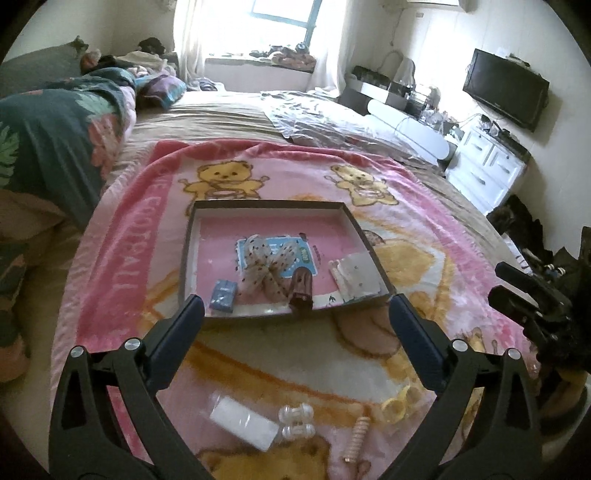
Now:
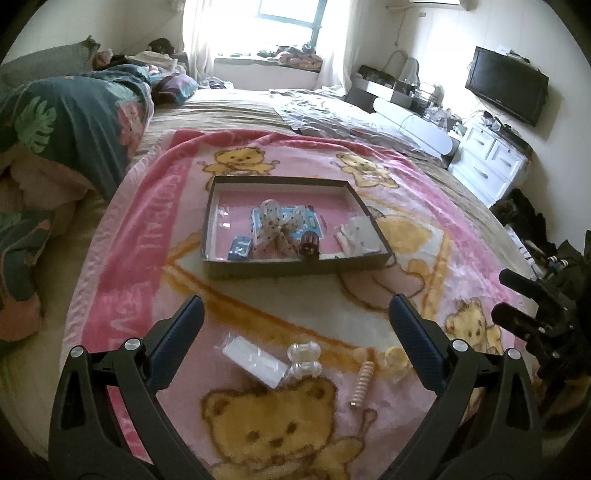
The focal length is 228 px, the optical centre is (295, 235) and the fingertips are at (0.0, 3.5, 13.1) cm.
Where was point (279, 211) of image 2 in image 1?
[267, 247]
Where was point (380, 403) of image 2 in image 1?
[374, 454]
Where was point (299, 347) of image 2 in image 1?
[291, 411]
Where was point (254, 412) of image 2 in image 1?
[247, 469]
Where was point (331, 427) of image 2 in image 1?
[325, 479]
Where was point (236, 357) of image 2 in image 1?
[225, 422]
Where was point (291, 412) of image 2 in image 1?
[284, 467]
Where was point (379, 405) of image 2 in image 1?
[374, 456]
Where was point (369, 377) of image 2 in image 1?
[364, 433]
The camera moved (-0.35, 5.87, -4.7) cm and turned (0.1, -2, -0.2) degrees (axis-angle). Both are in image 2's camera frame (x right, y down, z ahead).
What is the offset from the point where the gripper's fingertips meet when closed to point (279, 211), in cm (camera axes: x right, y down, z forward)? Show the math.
In image 1: (267, 247)
Lens distortion: small
With the camera's turn undone = (267, 247) rotated by (-0.1, 2, 0.2) degrees = (275, 247)
Parallax in y = 247 - 211 = 36 px
Pixels from centre = 247 - 235 = 12 px
Depth = (focal length * move down - pixels from centre * move ahead) / parallax = (228 * 5.87 - 12 * (-4.7)) / 36 = (1338.36 - (-56.4)) / 36 = 1394.76 / 36 = 38.7 cm
Right of the camera = (x - centre x) * depth / focal length = (279 - 295) * 38.7 / 228 = -2.7 cm
Down from the camera = (y - centre y) * depth / focal length = (211 - 235) * 38.7 / 228 = -4.1 cm
From the fingertips = (right, down, depth) - fingertips = (-2.7, -4.1, 38.7) - (0.0, 3.5, 13.1) = (-2.7, -7.6, 25.6) cm
If I closed now, would that point be between the fingertips? no
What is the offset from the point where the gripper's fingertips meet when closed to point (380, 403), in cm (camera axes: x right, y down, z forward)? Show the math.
In image 1: (374, 454)
Lens distortion: too large to triangulate
Depth ≈ 20.5 cm
Right of the camera ≈ 10.3 cm
Down from the camera ≈ 20.3 cm
From the fingertips = (right, down, depth) - fingertips = (10.3, 20.3, 20.5) - (0.0, 3.5, 13.1) = (10.3, 16.8, 7.4) cm
If I closed now, would that point be between the fingertips? no
